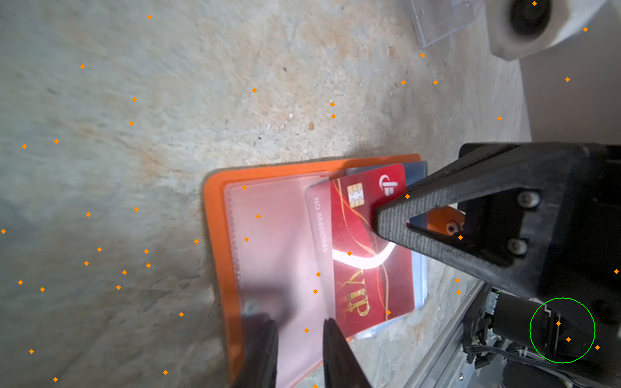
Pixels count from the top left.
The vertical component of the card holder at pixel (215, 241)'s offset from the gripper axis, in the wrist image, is 4.2 centimeters up.
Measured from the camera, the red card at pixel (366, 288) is 11.8 centimeters away.
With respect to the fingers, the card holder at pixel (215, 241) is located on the left.
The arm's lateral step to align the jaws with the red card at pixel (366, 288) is 3.8 centimeters right.
